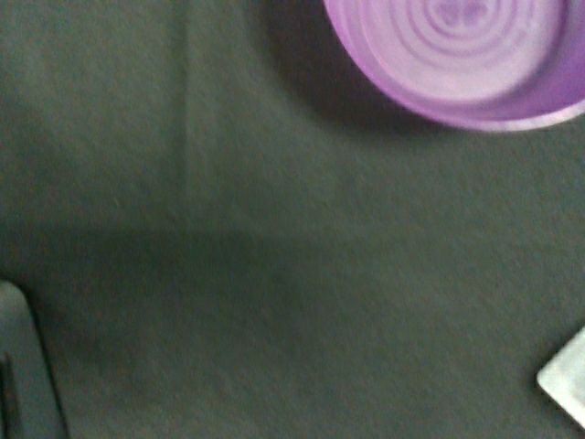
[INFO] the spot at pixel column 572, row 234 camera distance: 0.227 meters
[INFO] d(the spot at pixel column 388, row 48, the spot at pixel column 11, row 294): 0.178 meters
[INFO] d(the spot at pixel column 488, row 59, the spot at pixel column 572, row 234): 0.078 meters
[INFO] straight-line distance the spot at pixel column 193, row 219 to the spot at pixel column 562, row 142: 0.154 meters
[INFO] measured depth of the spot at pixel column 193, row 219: 0.230 meters
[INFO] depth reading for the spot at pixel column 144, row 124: 0.230 meters
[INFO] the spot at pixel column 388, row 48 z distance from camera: 0.225 meters
